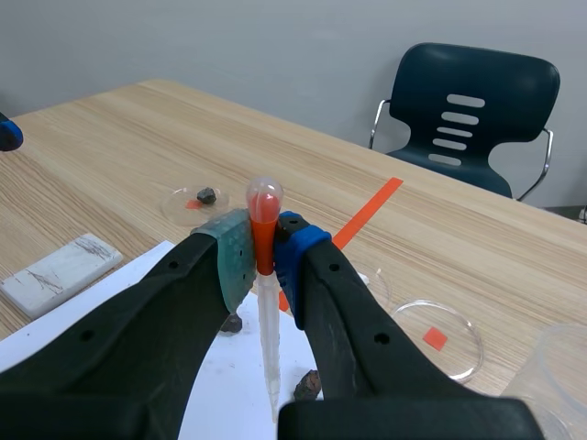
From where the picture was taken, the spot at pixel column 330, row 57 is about one thousand one hundred seven millimetres away.
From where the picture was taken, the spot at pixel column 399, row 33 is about one thousand fifty-six millimetres away.
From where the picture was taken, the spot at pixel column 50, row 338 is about three hundred twenty-four millimetres away.
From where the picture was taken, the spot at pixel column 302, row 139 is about six hundred seventy-five millimetres away.
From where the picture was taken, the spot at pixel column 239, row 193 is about five hundred twenty-six millimetres away.
